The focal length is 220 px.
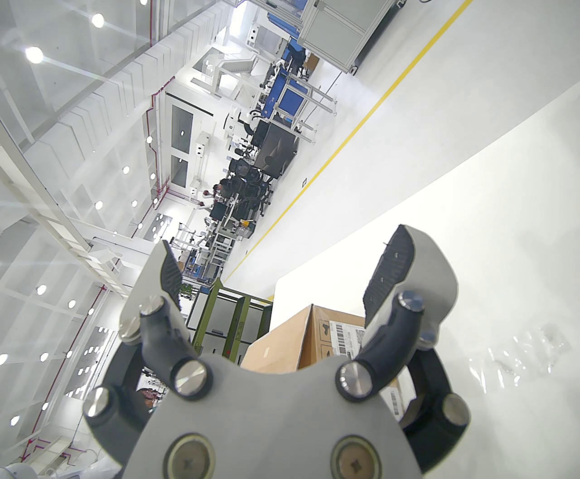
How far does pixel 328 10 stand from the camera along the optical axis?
235.4 cm

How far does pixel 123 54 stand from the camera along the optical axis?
11.736 feet

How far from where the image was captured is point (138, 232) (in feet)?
18.055

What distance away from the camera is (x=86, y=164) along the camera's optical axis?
339.3 cm

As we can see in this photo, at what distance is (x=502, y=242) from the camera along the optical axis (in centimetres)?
27.6

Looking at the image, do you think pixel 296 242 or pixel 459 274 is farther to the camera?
pixel 296 242

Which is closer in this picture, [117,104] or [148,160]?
[117,104]

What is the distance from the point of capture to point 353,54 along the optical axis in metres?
2.641

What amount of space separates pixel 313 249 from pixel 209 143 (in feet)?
15.280

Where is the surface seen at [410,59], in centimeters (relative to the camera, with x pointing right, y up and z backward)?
(114.1, 148.4, -176.6)

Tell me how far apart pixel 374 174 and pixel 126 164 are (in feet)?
17.110

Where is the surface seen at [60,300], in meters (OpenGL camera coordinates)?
(-4.769, -1.556, -4.370)

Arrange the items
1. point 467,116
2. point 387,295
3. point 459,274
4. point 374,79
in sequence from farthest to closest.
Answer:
point 374,79
point 467,116
point 459,274
point 387,295

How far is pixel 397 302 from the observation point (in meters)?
0.070

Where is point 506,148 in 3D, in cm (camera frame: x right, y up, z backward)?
(35.3, 12.6, -30.4)

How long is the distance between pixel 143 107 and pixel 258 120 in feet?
7.857

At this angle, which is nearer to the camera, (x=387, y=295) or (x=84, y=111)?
(x=387, y=295)

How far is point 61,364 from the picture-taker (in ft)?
14.586

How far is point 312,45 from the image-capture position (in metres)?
2.677

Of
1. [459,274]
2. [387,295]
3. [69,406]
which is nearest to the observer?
[387,295]

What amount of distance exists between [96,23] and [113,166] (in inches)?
93.29

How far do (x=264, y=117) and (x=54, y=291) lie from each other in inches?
212.64

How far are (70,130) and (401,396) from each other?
422.2cm
